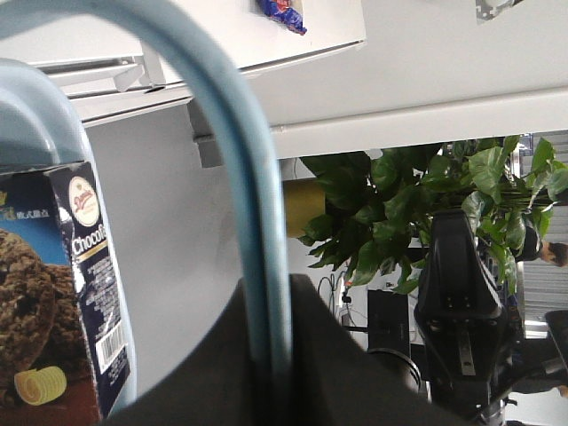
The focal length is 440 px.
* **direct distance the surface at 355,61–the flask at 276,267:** can't see any flask
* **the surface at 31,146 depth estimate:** 22 cm
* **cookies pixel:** 62,294
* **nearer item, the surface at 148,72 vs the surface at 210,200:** the surface at 148,72
